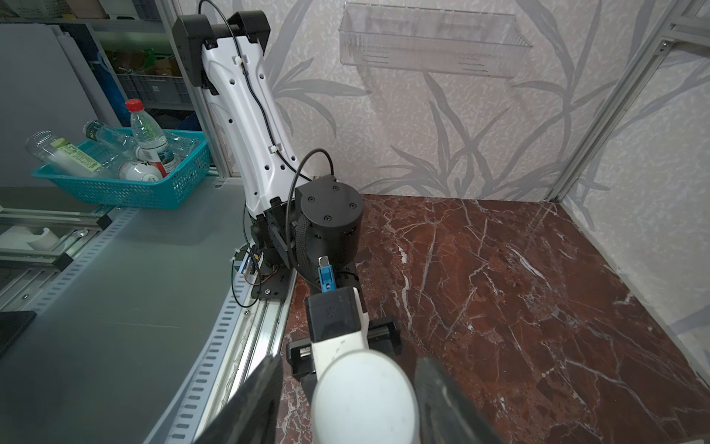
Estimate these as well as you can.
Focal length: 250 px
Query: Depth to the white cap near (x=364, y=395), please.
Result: around 8.8 cm
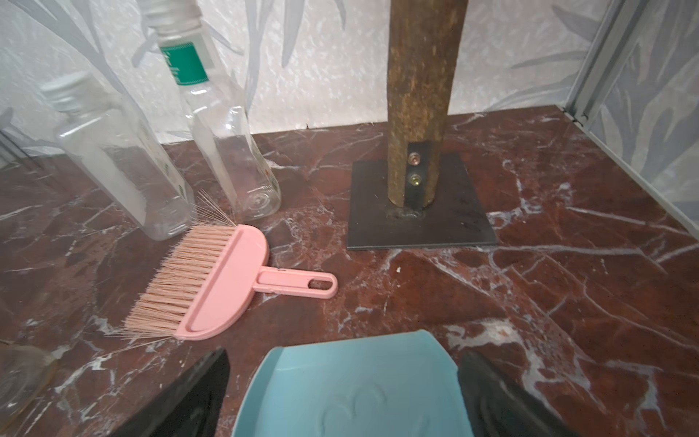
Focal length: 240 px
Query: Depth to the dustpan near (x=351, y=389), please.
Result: around 17.1 cm
